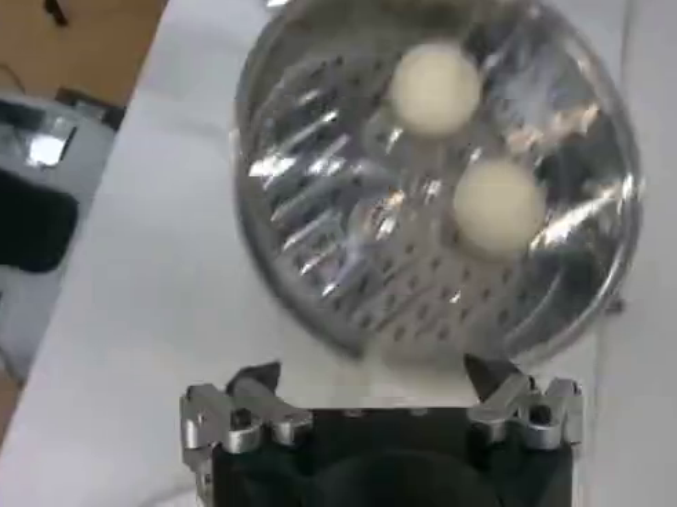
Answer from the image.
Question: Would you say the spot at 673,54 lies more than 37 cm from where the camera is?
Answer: Yes.

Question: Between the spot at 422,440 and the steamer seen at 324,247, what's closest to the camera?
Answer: The spot at 422,440.

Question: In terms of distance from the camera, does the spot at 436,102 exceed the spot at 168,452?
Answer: No.

